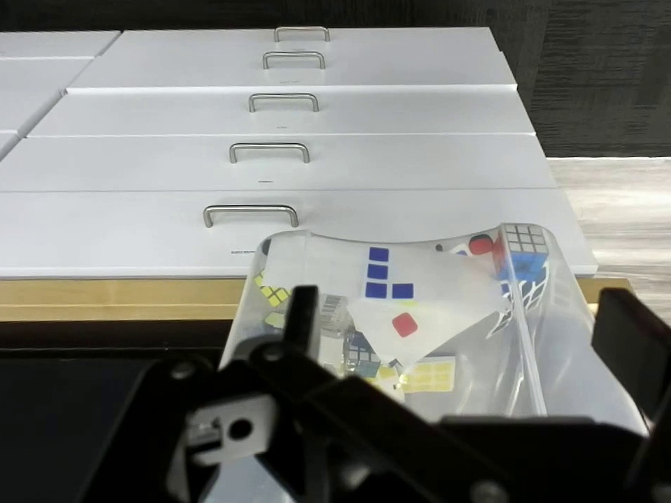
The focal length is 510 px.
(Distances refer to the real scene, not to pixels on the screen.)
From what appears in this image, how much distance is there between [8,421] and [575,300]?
1.665ft

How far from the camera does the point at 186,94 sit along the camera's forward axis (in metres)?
0.903

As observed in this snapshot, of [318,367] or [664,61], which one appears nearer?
[318,367]

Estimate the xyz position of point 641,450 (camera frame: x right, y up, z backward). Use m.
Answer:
(0.052, -0.034, -0.084)

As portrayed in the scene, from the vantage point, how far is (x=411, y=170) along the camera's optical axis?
0.695 m

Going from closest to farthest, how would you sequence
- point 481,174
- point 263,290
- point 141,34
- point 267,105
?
point 263,290 < point 481,174 < point 267,105 < point 141,34

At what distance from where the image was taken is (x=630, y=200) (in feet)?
4.927

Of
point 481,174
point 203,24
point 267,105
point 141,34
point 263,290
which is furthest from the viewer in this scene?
point 203,24

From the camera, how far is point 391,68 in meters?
0.948

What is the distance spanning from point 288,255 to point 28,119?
687 mm

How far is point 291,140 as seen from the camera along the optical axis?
0.769m

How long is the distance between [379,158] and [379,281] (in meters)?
0.383

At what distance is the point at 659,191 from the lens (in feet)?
4.829

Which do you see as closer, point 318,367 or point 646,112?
point 318,367

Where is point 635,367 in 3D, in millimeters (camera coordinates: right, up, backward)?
(81, -31, -134)

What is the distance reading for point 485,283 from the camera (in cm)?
36.6

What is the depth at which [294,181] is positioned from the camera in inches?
27.11

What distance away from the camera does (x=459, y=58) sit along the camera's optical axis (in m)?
0.977

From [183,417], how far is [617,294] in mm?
123

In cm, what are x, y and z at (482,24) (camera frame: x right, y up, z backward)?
(35.1, 54.2, -120.6)

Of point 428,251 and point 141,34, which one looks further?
point 141,34

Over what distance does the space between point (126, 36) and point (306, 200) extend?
0.740 metres

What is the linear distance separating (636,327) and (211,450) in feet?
0.368
